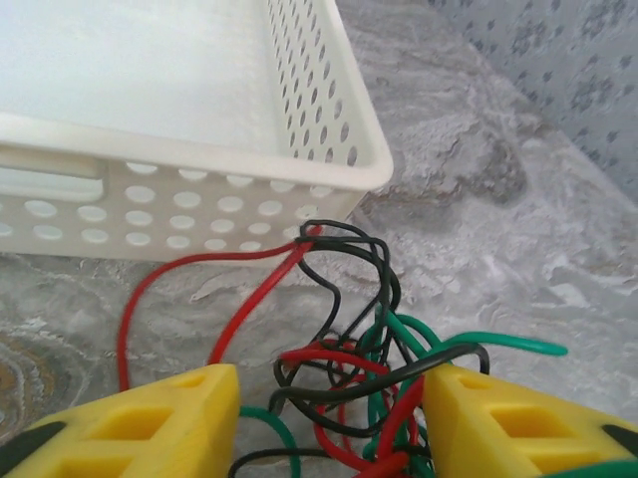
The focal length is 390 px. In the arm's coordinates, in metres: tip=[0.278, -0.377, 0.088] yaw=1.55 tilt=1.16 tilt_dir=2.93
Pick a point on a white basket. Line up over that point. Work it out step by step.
White basket: at (164, 123)
Spot straight below the gripper: (251, 445)
Offset right in the image ≈ -0.070 m
Offset up in the image ≈ 0.155 m
Image right, in the arm's axes = (cos(yaw), sin(yaw)) = (cos(1.55), sin(1.55)) = (0.021, 1.000)
Image up, in the arm's axes = (-sin(yaw), cos(yaw)) = (-1.000, 0.021)
Move = offset right × image right + offset up × image up = -0.070 × (0.021, 1.000) + 0.155 × (-1.000, 0.021) = (-0.156, -0.067) m
New position = tip + move = (0.278, -0.377) + (-0.156, -0.067) = (0.122, -0.444) m
Length of the move = √((-0.156)² + (-0.067)²) = 0.170 m
Lined up to begin with (within 0.02 m)? 0.170 ≥ 0.02, so no
